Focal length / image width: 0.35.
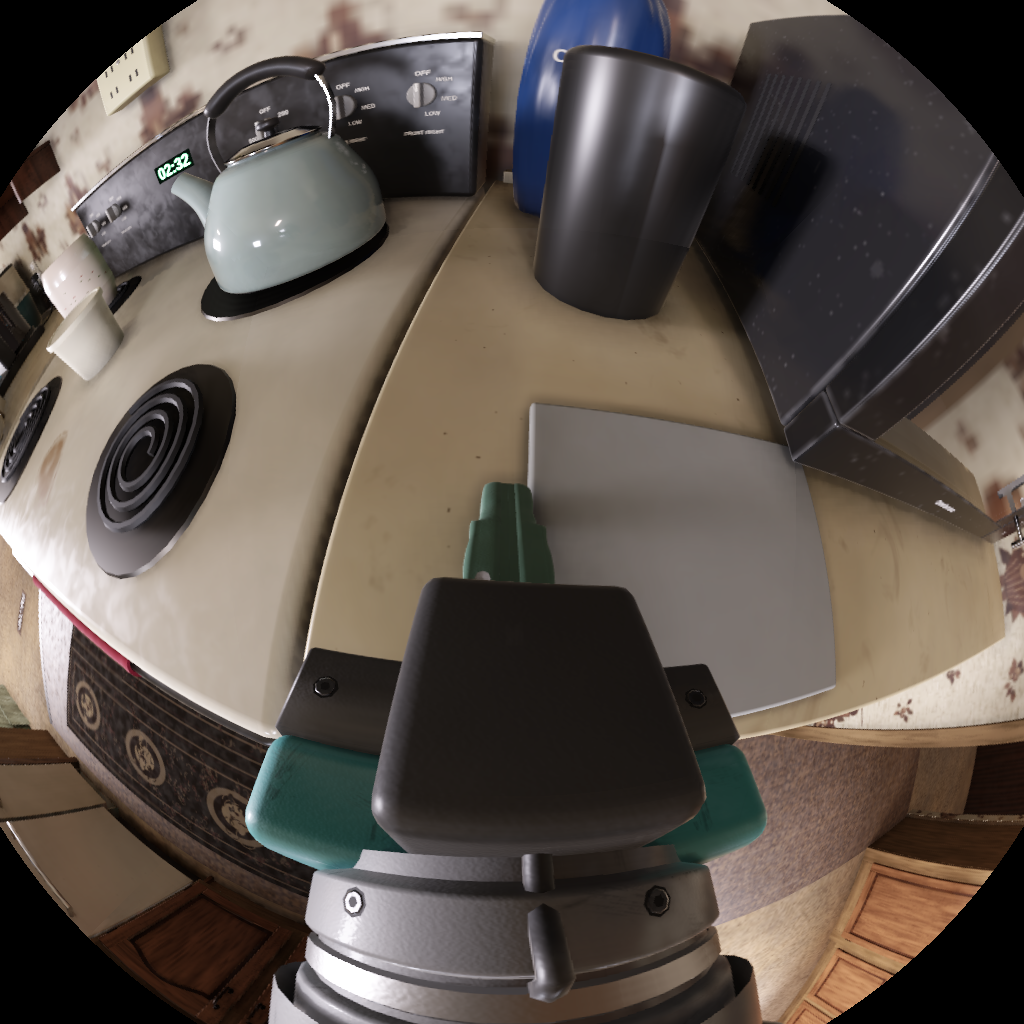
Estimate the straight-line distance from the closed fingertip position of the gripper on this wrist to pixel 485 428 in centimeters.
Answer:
4.9

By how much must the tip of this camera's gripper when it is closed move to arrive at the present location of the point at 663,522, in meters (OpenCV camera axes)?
(0.079, 0.011, 0.004)

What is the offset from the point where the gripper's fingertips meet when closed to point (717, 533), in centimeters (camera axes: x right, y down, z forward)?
(11.3, 1.7, 0.4)

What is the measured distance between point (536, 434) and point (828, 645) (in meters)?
0.221

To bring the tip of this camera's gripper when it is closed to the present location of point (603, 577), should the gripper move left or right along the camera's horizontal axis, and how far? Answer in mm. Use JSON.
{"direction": "right", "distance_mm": 44}

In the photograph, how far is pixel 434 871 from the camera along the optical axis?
0.025m

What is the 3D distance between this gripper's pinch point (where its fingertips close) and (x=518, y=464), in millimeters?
27

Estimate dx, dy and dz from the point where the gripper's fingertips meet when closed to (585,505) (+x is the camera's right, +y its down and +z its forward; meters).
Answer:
(0.038, 0.003, 0.004)

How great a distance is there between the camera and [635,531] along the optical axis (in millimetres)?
169

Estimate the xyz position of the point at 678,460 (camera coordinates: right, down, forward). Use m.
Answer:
(0.094, -0.029, 0.188)

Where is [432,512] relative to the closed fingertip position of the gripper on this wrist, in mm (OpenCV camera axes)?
(-36, 6, 5)

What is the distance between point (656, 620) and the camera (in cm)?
15.3

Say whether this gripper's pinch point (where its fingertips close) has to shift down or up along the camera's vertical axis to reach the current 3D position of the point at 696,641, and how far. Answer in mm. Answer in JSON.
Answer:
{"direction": "down", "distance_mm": 68}

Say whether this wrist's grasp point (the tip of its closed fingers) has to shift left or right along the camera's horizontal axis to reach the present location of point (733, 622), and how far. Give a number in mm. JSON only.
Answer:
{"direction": "right", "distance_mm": 115}

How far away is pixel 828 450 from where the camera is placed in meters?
0.168

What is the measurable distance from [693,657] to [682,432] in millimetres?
127

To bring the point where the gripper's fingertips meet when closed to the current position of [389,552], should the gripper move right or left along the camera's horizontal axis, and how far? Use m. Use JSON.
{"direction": "left", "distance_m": 0.055}

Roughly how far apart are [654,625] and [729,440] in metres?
0.130

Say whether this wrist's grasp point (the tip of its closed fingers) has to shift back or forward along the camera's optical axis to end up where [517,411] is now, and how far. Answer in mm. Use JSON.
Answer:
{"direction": "forward", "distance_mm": 32}

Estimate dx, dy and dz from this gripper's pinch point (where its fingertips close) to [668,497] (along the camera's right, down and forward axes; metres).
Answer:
(0.085, -0.002, 0.010)
